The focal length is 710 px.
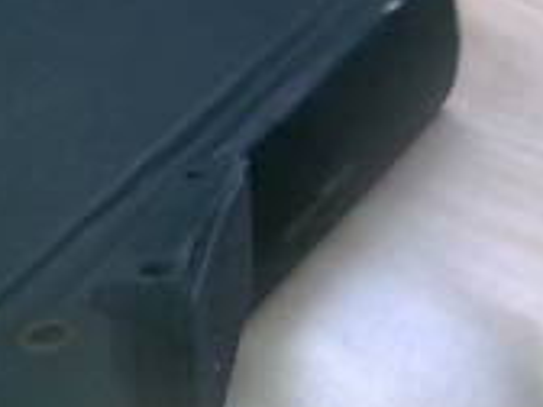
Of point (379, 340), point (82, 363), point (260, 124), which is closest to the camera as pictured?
point (82, 363)

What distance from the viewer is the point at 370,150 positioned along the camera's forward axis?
12.4 centimetres

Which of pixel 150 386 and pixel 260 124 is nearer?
pixel 150 386

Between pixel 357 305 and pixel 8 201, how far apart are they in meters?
0.06

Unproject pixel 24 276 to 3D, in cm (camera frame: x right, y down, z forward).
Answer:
(-3.1, 0.9, 9.4)

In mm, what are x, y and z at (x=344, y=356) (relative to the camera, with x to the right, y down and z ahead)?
(13, 27, 127)

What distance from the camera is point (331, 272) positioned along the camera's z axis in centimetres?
13.6

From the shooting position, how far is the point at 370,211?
0.14 m

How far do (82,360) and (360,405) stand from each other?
2.76 inches

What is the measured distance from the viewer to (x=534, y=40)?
0.16 m

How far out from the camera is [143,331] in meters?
0.07

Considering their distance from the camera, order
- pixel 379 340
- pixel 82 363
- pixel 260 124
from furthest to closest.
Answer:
1. pixel 379 340
2. pixel 260 124
3. pixel 82 363

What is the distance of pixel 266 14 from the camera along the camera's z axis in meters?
0.11

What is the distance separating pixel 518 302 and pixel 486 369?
0.01 m

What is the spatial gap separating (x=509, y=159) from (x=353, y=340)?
0.05 meters

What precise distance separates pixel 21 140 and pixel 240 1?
0.04 metres

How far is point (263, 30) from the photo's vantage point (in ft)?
0.36

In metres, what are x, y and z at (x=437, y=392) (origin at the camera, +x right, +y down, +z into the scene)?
(0.029, 0.033, 0.122)

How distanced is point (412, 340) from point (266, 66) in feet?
0.18

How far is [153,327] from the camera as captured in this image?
7.1cm

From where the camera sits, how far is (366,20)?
117mm

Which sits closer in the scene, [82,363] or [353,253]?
[82,363]
